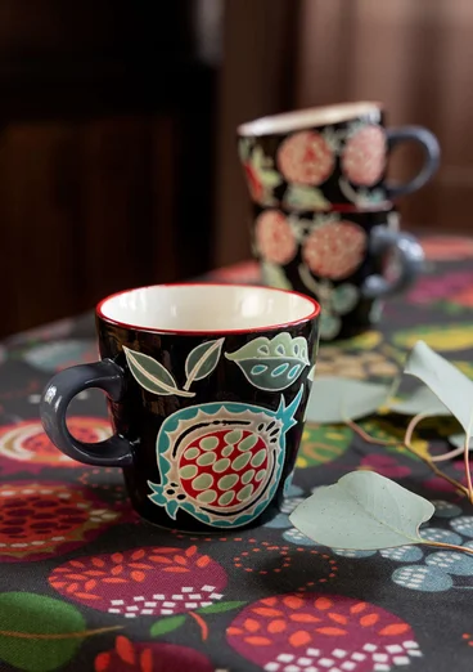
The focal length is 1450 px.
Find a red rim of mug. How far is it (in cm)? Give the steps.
Location: (211, 331)
Edge pixels: (95, 310), (319, 308)
Size in the image = √((319 − 95)² + (310 − 308)²) = 224 px
Actual size ≈ 9.6 cm
Distance from the camera = focal length × actual size / size in the image = 1450 × 9.6 / 224 = 62.1 cm
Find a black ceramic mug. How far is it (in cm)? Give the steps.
Location: (196, 398)
Edge pixels: (129, 493), (283, 292)
Size in the image = √((283 − 129)² + (493 − 292)²) = 253 px
Actual size ≈ 10.3 cm
Distance from the camera = focal length × actual size / size in the image = 1450 × 10.3 / 253 = 59.0 cm
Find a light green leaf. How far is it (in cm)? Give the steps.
Location: (363, 514)
Edge pixels: (289, 516), (433, 511)
Size in the image = √((433 − 289)² + (516 − 511)²) = 144 px
Actual size ≈ 5.6 cm
Distance from the camera = focal length × actual size / size in the image = 1450 × 5.6 / 144 = 56.4 cm
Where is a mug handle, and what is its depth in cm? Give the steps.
Location: (62, 402)
Edge pixels: (73, 367), (97, 465)
Size in the image = √((97 − 73)² + (465 − 367)²) = 101 px
Actual size ≈ 4.1 cm
Distance from the camera = focal length × actual size / size in the image = 1450 × 4.1 / 101 = 58.9 cm
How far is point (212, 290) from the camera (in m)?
0.685
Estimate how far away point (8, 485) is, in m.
0.655
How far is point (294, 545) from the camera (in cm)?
59.0
